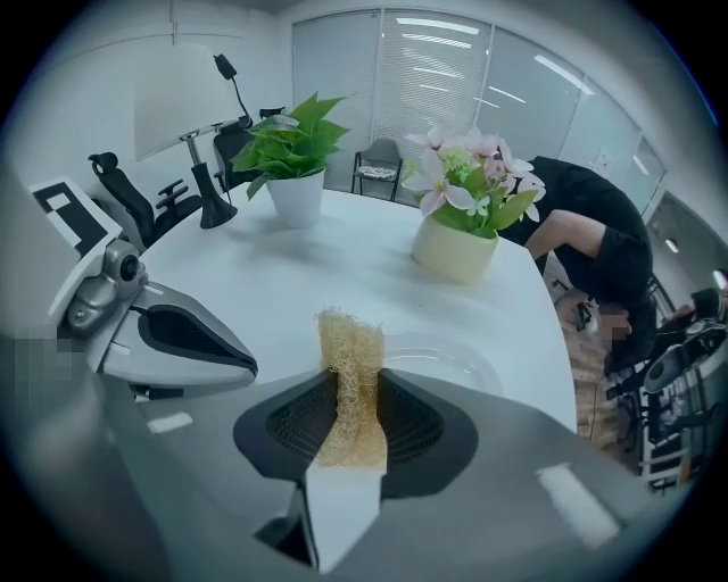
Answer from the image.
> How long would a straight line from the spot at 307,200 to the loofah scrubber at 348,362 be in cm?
26.4 cm
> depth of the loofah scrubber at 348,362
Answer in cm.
9.6 cm
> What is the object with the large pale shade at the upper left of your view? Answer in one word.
Lamp
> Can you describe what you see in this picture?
My gripper is holding a tan, fibrous scrubber over a white table with a clear plate, two potted plants and a lamp, while a person in dark clothes bends over nearby in an office-like room.
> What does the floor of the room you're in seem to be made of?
The floor seems to be made of wood or a wood-look material.
